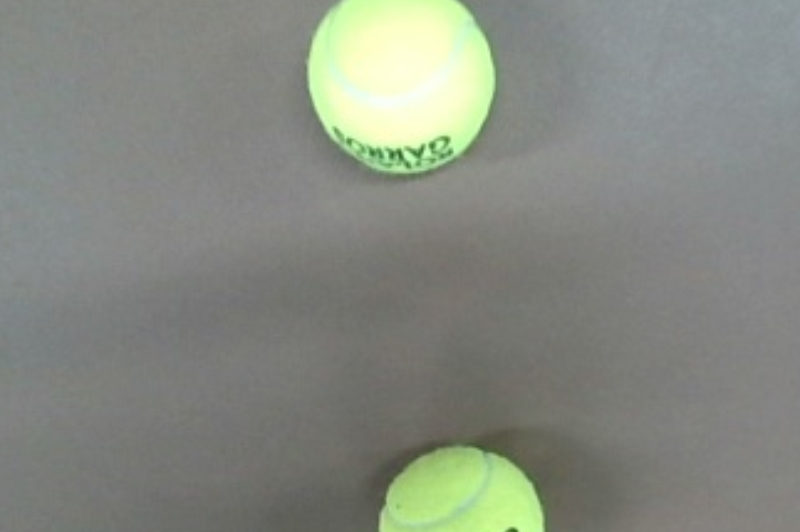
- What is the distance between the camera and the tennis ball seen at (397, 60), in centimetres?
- ~32.4 cm
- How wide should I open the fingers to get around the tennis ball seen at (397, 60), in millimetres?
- ~64 mm
